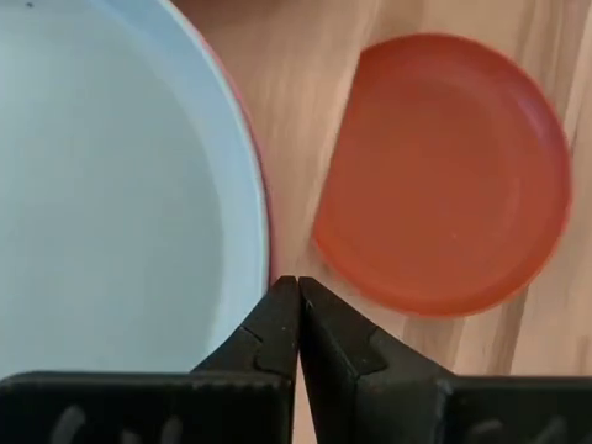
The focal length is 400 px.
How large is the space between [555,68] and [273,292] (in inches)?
13.91

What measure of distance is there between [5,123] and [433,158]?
0.877 ft

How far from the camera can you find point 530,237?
0.30 meters

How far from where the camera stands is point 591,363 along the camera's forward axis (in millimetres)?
325

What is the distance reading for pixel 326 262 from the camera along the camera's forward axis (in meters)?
0.27

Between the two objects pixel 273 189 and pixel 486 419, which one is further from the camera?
pixel 273 189

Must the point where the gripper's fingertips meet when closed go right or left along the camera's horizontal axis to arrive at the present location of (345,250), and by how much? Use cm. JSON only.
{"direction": "right", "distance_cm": 3.3}

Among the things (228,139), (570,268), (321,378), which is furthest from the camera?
(570,268)

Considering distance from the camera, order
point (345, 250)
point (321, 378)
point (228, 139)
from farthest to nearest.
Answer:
point (345, 250) → point (228, 139) → point (321, 378)

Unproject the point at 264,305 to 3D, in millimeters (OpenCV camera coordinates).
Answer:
(-7, 18, 84)

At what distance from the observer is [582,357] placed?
0.32 meters

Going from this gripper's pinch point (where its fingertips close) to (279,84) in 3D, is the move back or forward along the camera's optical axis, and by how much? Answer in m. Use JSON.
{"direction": "forward", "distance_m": 0.037}

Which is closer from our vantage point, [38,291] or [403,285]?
[38,291]

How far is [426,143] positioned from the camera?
30.4 cm

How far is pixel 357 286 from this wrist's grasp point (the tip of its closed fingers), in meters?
0.17

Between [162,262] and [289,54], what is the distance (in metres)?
0.09

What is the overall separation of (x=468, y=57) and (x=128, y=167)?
270 mm

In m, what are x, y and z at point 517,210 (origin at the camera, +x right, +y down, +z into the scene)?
(0.162, -0.009, 0.306)

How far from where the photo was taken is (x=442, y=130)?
306 millimetres

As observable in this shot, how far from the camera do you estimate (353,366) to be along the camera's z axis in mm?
62

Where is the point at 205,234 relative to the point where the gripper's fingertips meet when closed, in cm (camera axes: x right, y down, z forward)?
(-3.0, -1.6, 1.4)

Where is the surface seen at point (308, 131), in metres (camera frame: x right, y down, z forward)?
(0.004, -0.033, 0.149)

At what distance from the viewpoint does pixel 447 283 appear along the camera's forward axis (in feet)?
0.95

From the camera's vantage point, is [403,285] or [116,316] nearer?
[116,316]

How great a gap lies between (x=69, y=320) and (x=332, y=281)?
0.654ft

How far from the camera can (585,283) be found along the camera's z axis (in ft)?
1.08

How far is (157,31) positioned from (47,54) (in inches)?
1.58
